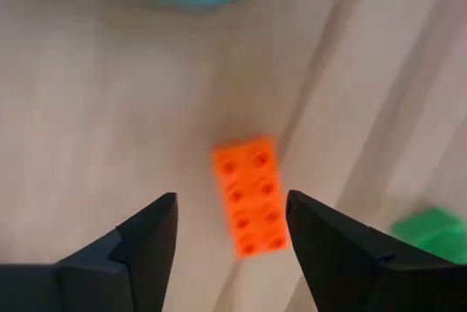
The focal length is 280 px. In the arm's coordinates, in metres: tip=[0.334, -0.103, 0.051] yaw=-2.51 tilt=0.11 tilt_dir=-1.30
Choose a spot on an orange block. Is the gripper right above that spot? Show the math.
Orange block: pixel (250, 198)
Going straight down, the gripper lands at: (222, 181)
Offset right in the picture ≈ 0.014 m
Offset up in the picture ≈ -0.009 m
Picture right, in the arm's axes = (cos(yaw), sin(yaw)) = (cos(-2.51), sin(-2.51)) = (-0.807, -0.590)
Picture up, in the arm's axes = (-sin(yaw), cos(yaw)) = (0.590, -0.807)
Move = offset right * picture right + offset up * picture up = 0.014 * (-0.807, -0.590) + (-0.009) * (0.590, -0.807) = (-0.017, -0.001) m
New position = tip + move = (0.334, -0.103) + (-0.017, -0.001) = (0.317, -0.104) m
Length of the move = sqrt((-0.017)^2 + (-0.001)^2) = 0.017 m
Lined up (within 0.02 m)? 0.017 < 0.02, so yes
